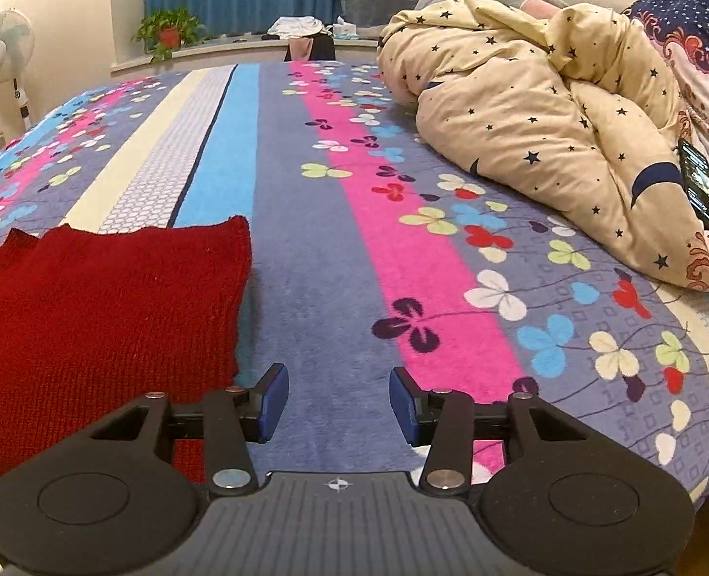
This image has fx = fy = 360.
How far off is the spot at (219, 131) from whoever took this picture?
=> Approximately 66.0 centimetres.
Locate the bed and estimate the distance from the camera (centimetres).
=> (324, 264), 37.3 centimetres
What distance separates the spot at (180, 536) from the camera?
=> Approximately 3.9 centimetres.
